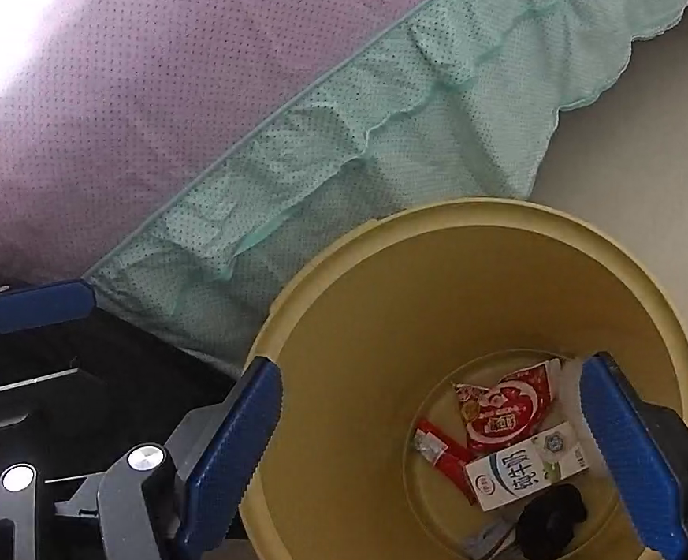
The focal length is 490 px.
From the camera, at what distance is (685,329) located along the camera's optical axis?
0.207m

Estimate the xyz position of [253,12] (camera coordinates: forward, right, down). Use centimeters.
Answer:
(25.1, -5.9, -15.4)

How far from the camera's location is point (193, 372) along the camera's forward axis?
1.231 ft

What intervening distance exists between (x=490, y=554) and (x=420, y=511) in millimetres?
90

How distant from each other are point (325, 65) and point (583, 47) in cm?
27.8

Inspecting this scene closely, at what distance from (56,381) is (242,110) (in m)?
0.222

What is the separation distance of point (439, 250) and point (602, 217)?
31.6 centimetres

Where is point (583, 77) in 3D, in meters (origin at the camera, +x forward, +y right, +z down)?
(0.421, 0.242, -0.208)

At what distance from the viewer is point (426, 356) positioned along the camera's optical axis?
475mm

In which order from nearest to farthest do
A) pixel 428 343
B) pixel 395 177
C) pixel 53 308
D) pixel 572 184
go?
1. pixel 53 308
2. pixel 395 177
3. pixel 428 343
4. pixel 572 184

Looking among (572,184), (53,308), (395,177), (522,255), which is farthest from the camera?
(572,184)

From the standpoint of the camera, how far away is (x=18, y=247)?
0.266 metres

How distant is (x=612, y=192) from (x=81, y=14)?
1.928 ft

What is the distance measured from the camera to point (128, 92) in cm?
24.5

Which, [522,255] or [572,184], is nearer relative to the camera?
[522,255]

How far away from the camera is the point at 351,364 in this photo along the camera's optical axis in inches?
15.97

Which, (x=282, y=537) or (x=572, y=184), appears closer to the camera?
(x=282, y=537)

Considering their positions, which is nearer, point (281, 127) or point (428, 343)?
point (281, 127)

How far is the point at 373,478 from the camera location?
0.438m

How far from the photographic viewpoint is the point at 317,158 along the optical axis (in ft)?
1.130

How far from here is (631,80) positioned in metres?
0.580

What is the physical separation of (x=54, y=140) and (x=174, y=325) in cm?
18.5

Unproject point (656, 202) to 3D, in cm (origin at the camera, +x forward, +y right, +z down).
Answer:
(49.7, 37.9, -9.0)
